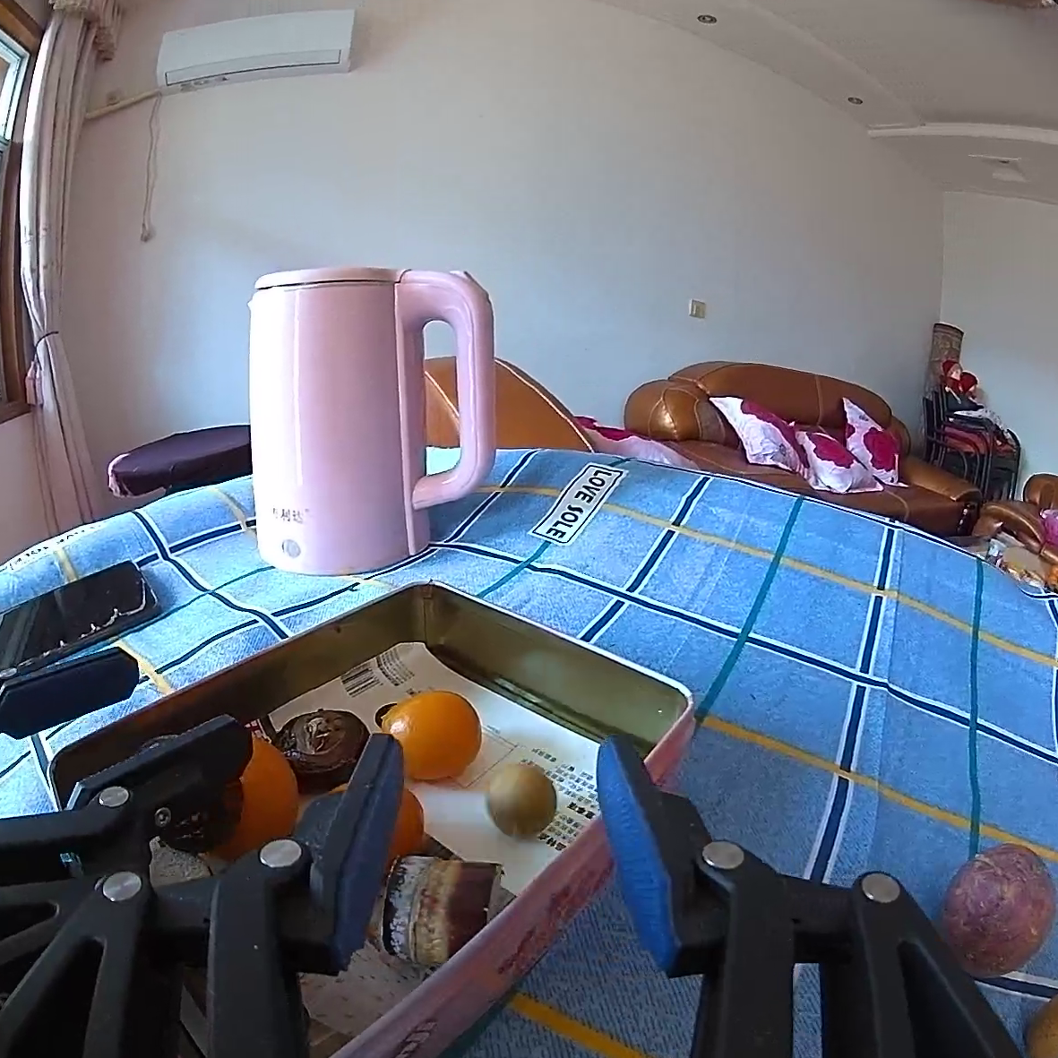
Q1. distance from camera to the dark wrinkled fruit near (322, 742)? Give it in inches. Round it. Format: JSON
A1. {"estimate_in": 8}

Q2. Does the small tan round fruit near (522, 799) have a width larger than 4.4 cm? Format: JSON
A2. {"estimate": false}

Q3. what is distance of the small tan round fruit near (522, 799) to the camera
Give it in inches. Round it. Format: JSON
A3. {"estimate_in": 7}

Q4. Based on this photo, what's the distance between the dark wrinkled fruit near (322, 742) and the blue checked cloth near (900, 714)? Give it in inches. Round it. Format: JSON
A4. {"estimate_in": 11}

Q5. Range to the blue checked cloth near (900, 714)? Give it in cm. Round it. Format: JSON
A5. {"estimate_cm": 23}

